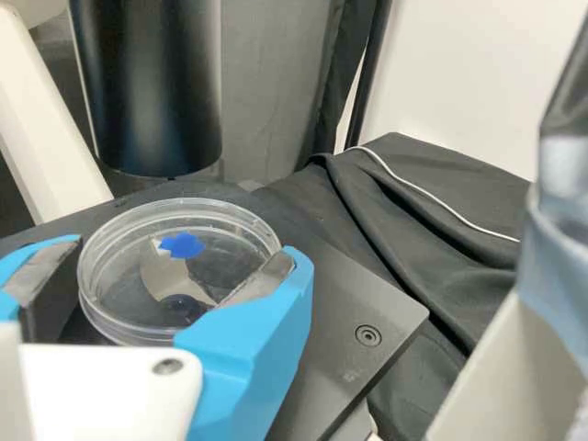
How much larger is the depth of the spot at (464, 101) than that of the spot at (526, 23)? Just about 4.2 in.
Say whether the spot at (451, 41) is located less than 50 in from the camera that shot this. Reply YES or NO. YES
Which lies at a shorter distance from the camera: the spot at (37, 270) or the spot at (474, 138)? The spot at (37, 270) is in front.
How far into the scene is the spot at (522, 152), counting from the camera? I'd estimate 26.7 in.
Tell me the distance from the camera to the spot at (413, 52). Around 29.2 in.
